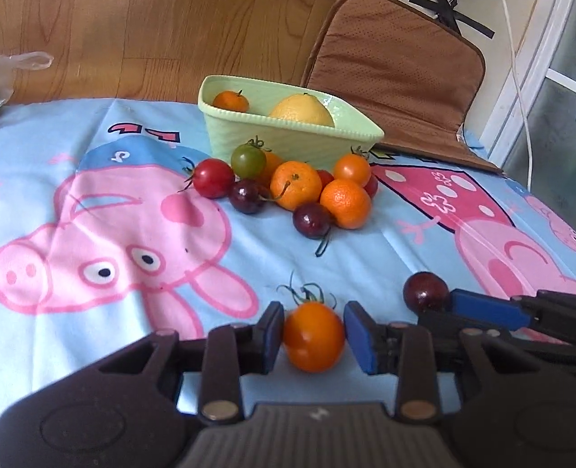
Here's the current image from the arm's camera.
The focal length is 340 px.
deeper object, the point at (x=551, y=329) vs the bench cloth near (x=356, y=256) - The bench cloth near (x=356, y=256).
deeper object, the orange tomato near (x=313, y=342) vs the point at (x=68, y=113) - The point at (x=68, y=113).
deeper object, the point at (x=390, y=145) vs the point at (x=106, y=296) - The point at (x=390, y=145).
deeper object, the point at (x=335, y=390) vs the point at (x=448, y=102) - The point at (x=448, y=102).
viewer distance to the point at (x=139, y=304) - 5.8 inches.
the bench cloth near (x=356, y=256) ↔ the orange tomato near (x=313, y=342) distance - 4.0 inches.
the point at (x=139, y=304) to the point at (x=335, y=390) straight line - 3.9 inches.
